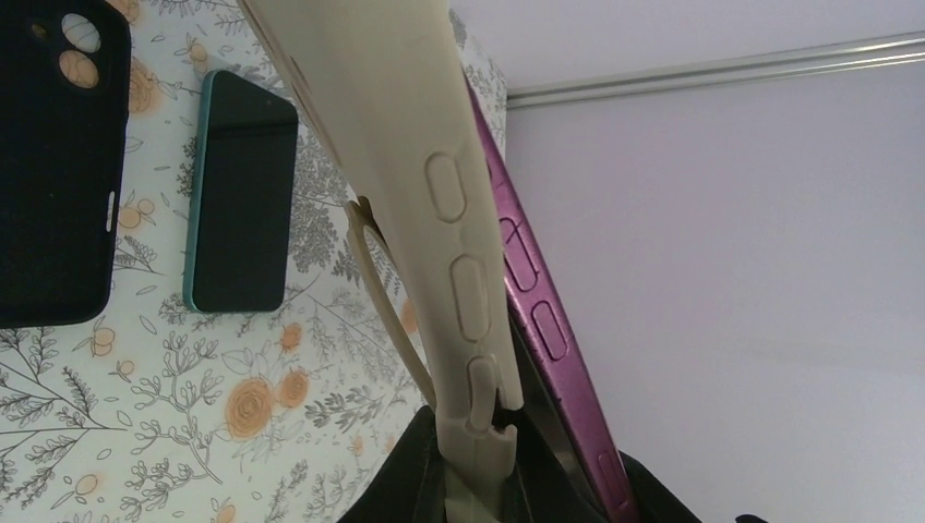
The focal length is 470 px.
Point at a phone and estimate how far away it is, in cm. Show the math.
Location: (249, 120)
Endpoints: (231, 311), (253, 83)
Apparent span = √((253 − 231)² + (311 − 83)²) = 229 px
Physical span ≈ 14.5 cm
Depth = focal length × physical span ÷ apparent span = 470 × 14.5 ÷ 229 = 29.8 cm
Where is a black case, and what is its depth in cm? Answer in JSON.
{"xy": [62, 120], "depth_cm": 21.0}
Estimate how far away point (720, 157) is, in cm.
71.7
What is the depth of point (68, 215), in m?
0.21
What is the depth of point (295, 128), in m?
0.33
